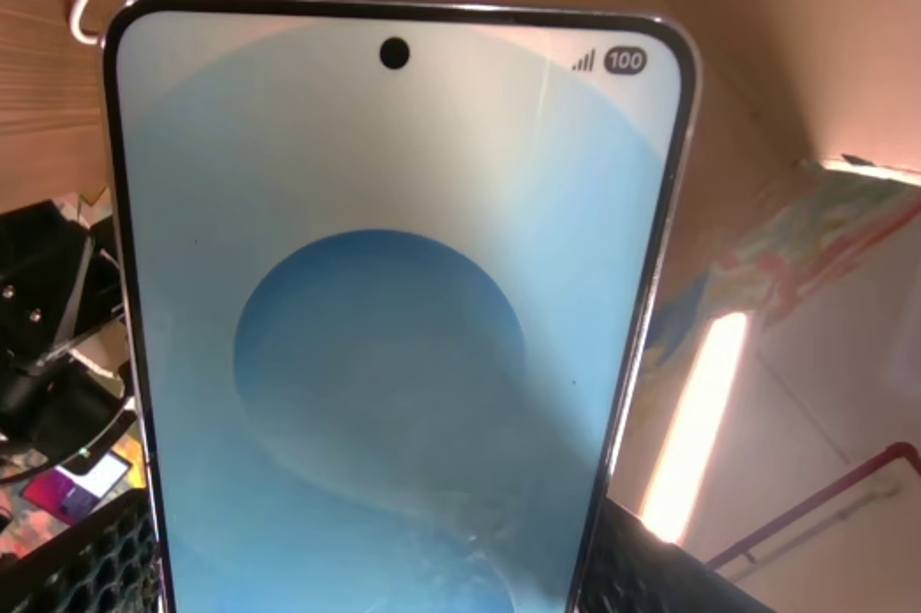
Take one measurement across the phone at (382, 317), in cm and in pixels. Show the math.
Real size ≈ 6.9 cm
Edges: (129, 317), (645, 317)
Apparent size = 645 - 129 = 516 px
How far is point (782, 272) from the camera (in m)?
1.705
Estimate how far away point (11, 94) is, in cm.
51.2
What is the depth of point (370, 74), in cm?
6.6
